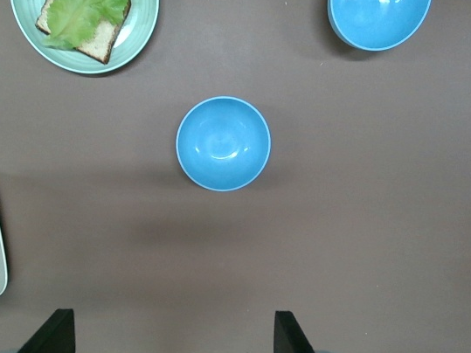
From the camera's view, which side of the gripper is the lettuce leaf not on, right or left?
Right

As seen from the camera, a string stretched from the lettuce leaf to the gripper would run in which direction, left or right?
Right

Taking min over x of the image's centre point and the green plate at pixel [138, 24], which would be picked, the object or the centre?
The object

